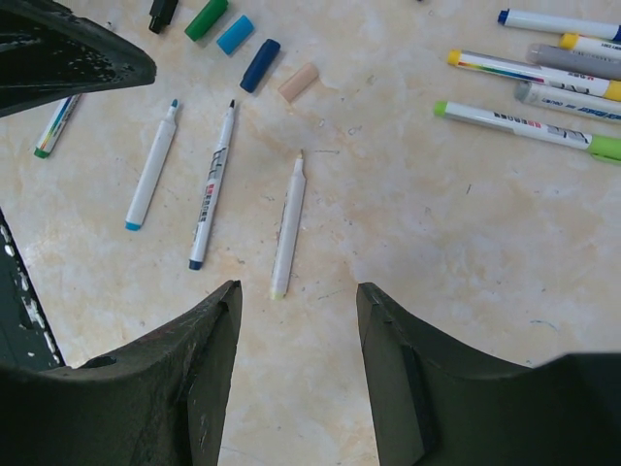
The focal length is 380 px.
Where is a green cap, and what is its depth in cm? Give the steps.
Location: (604, 148)
Edge pixels: (603, 160), (606, 137)
Size in the image = √((606 − 603)² + (160 − 137)²) = 23 px
Real size ≈ 1.5 cm
Distance = focal length × real size / size in the image = 380 × 1.5 / 23 = 24.8 cm
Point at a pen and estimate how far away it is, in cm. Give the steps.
Location: (218, 162)
Edge pixels: (194, 270), (232, 100)
Size in the image = √((232 − 194)² + (270 − 100)²) = 174 px
Real size ≈ 13.4 cm
Distance = focal length × real size / size in the image = 380 × 13.4 / 174 = 29.3 cm
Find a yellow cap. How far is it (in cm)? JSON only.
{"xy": [568, 43], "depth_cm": 24.4}
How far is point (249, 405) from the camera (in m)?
0.29
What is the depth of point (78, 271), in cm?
32.7
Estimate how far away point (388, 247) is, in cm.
27.4
